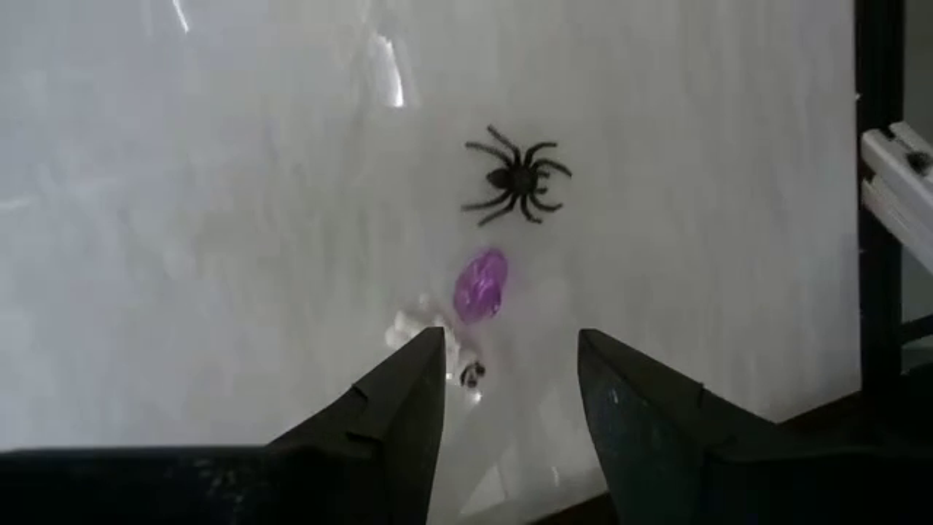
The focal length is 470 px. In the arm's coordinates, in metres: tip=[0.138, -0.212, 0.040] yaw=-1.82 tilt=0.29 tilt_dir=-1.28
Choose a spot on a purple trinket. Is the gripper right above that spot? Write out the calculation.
Purple trinket: pixel (481, 282)
Spot straight below the gripper: (470, 301)
Offset right in the image ~ 0.004 m
Offset up in the image ~ 0.006 m
Image right, in the arm's axes = (cos(yaw), sin(yaw)) = (cos(-1.82), sin(-1.82)) = (-0.247, -0.969)
Image up, in the arm's axes = (-sin(yaw), cos(yaw)) = (0.969, -0.247)
Move = offset right * image right + offset up * image up = 0.004 * (-0.247, -0.969) + 0.006 * (0.969, -0.247) = (0.005, -0.005) m
Goal = tip + move = (0.138, -0.212) + (0.005, -0.005) = (0.143, -0.217) m
Length of the move = sqrt(0.005**2 + (-0.005)**2) = 0.007 m
Lined up (within 0.02 m)? 0.007 < 0.02, so yes
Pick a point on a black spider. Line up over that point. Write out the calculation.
Black spider: pixel (513, 177)
Spot straight below the gripper: (470, 301)
Offset right in the image ~ 0.014 m
Offset up in the image ~ 0.039 m
Image right, in the arm's axes = (cos(yaw), sin(yaw)) = (cos(-1.82), sin(-1.82)) = (-0.247, -0.969)
Image up, in the arm's axes = (-sin(yaw), cos(yaw)) = (0.969, -0.247)
Move = offset right * image right + offset up * image up = 0.014 * (-0.247, -0.969) + 0.039 * (0.969, -0.247) = (0.034, -0.023) m
Goal = tip + move = (0.138, -0.212) + (0.034, -0.023) = (0.172, -0.235) m
Length of the move = sqrt(0.034**2 + (-0.023)**2) = 0.041 m
Lined up before moving (within 0.02 m)? 0.041 >= 0.02, so no
